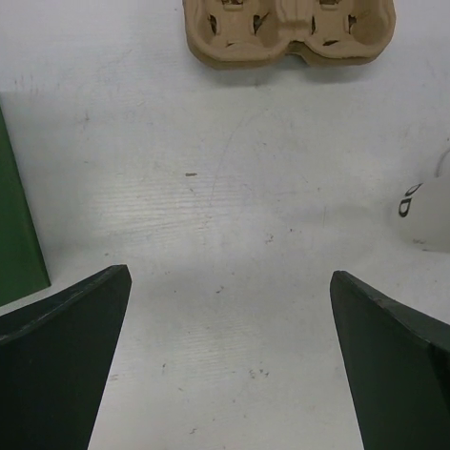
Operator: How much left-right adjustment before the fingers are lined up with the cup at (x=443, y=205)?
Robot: right 16.3 cm
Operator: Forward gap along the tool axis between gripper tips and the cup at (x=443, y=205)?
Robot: 12.4 cm
